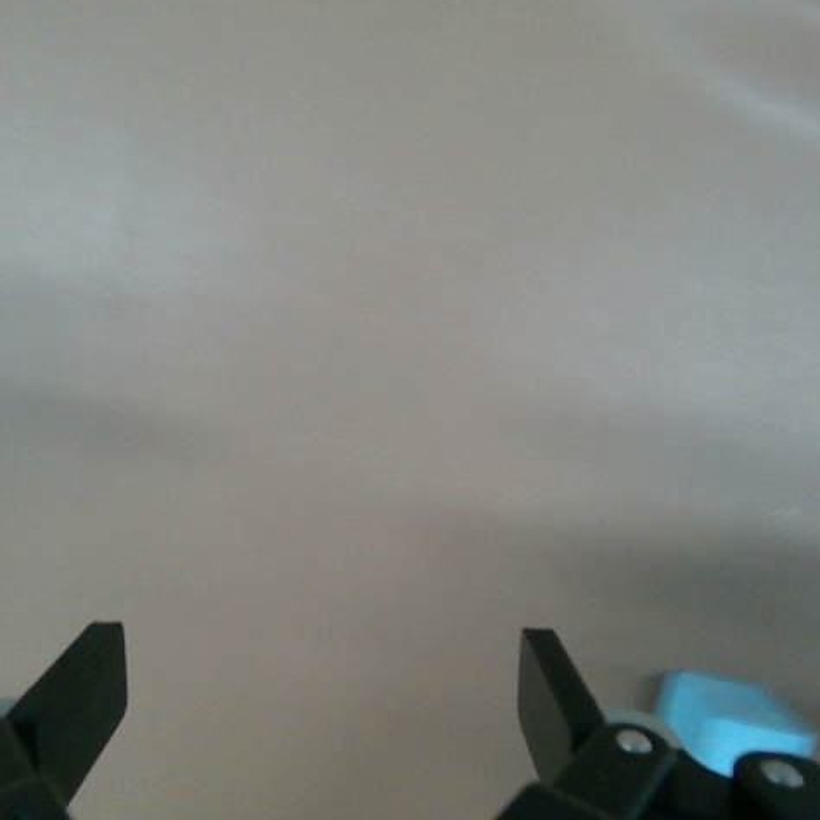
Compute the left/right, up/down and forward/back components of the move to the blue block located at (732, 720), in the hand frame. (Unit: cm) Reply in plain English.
From the current fingertip position, the blue block located at (732, 720) is reached by moving 23.3 cm to the right, 14.5 cm down and 22.7 cm forward.

